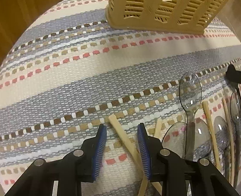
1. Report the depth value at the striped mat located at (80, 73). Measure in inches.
The depth is 5.8 in.
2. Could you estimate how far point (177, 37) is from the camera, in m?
Its depth is about 0.189 m.
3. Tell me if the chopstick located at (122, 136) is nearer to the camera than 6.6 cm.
No
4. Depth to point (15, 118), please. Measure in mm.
121 mm.
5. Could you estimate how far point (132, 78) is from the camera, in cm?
Roughly 15.4 cm.
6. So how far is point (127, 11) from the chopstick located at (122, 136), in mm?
Close to 155 mm.
